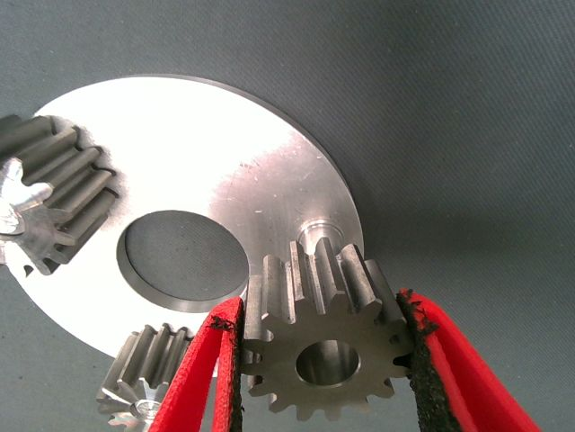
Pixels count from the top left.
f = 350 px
gripper aperture needed for the small gear at <322, 290> in centimetres? Roughly is fine. Return JSON.
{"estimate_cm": 4}
